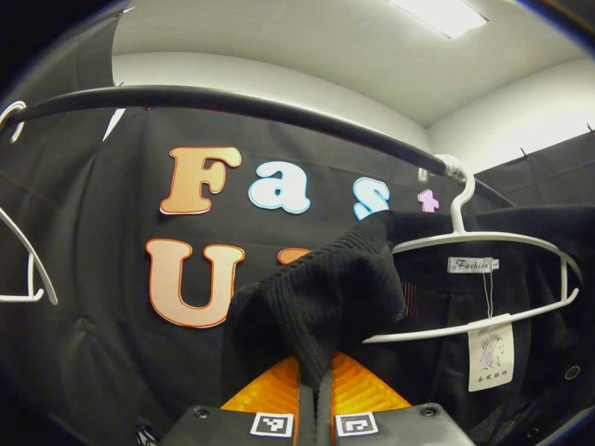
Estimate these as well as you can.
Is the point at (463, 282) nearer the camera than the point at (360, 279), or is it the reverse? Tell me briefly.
Should be the point at (360, 279).
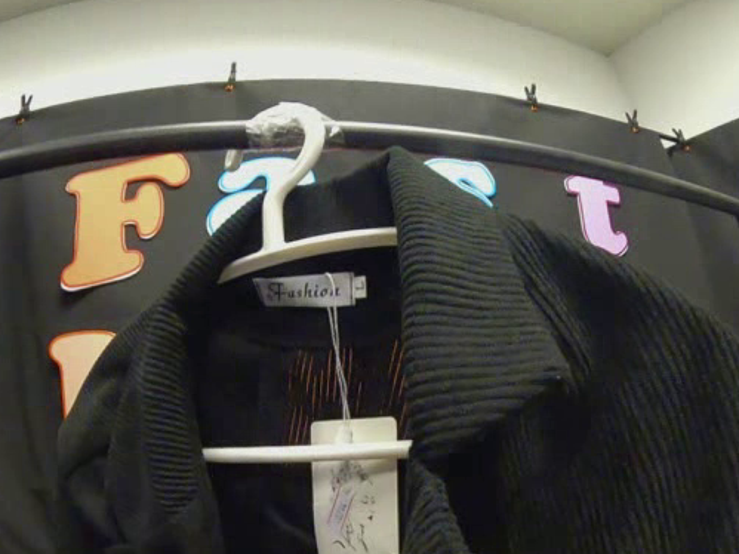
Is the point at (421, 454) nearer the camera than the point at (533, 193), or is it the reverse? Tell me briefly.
Should be the point at (421, 454).
